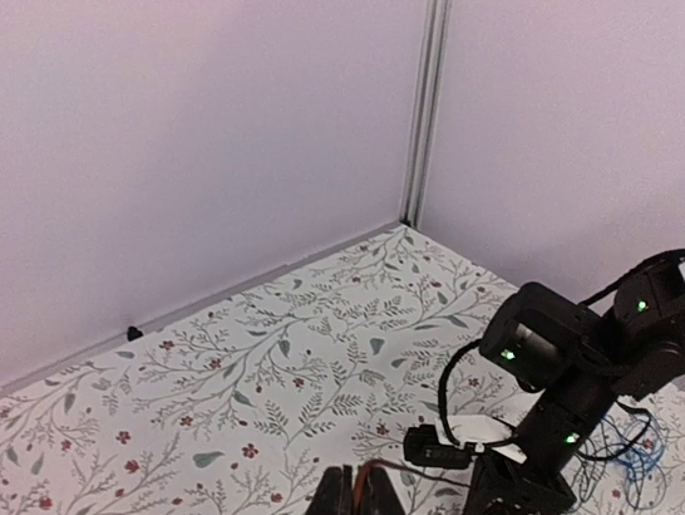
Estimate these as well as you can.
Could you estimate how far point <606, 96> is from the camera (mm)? approximately 505 millimetres
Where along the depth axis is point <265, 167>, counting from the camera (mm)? approximately 590 millimetres
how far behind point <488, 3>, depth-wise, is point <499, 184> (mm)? approximately 112 millimetres
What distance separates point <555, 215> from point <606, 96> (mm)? approximately 213 millimetres
